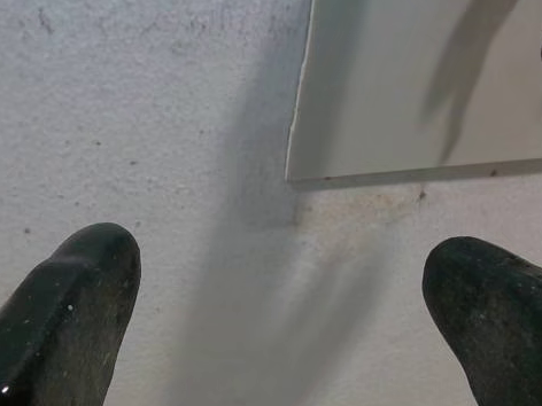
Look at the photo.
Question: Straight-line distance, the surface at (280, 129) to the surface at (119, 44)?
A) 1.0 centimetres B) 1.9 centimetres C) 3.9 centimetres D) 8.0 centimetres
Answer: D) 8.0 centimetres

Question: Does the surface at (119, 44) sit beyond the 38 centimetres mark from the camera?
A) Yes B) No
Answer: B) No

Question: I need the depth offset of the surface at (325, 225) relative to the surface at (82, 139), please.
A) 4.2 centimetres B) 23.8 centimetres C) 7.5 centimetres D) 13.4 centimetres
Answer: C) 7.5 centimetres

